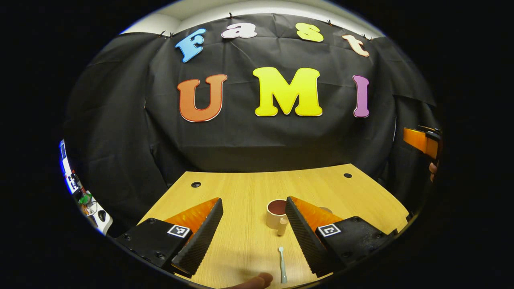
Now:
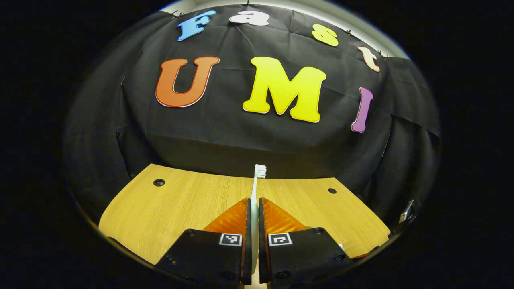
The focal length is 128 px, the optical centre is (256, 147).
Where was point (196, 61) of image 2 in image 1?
[207, 80]
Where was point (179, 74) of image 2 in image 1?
[196, 94]
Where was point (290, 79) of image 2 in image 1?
[289, 83]
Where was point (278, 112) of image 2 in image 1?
[285, 112]
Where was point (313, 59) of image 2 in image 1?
[304, 59]
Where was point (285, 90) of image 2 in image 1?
[287, 92]
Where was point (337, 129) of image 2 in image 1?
[341, 117]
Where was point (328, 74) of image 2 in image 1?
[321, 70]
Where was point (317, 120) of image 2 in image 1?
[320, 113]
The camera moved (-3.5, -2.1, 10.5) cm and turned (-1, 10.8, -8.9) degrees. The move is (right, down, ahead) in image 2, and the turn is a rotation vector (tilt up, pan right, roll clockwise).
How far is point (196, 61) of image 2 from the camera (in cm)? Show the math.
Same point in image 1: (207, 80)
Lens distortion: too large to triangulate
Depth by eye ~ 40.7 cm
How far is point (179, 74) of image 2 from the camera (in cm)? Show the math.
Same point in image 1: (196, 94)
Lens distortion: too large to triangulate
Depth by eye ~ 40.8 cm
